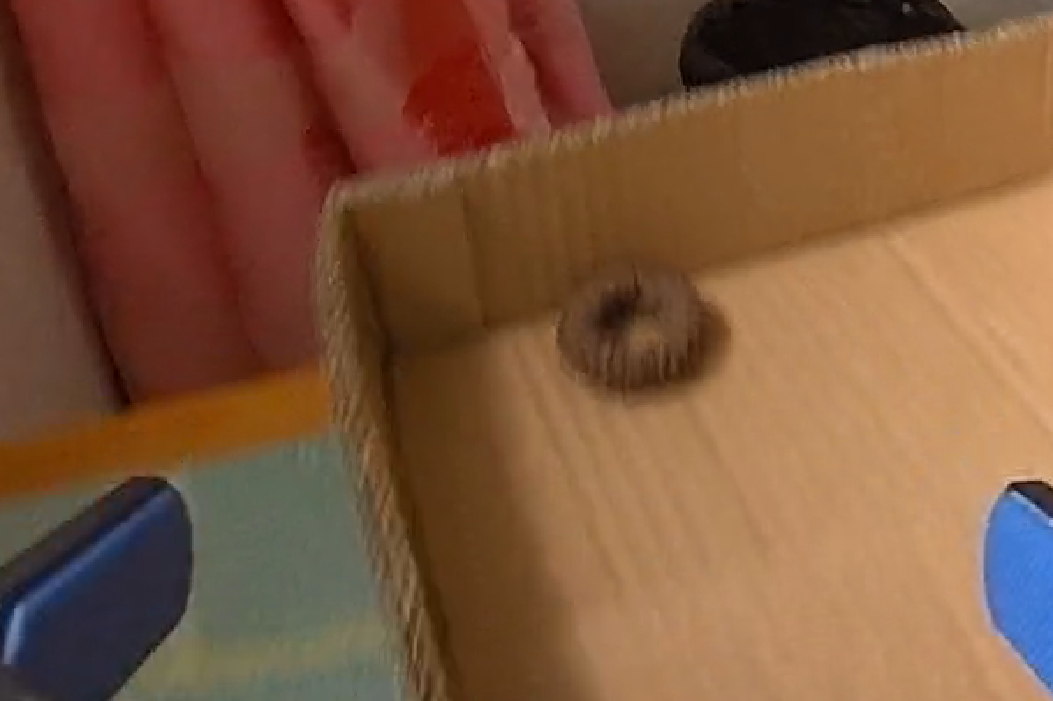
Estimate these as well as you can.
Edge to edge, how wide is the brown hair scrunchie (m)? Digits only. 0.044
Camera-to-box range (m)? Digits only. 0.294
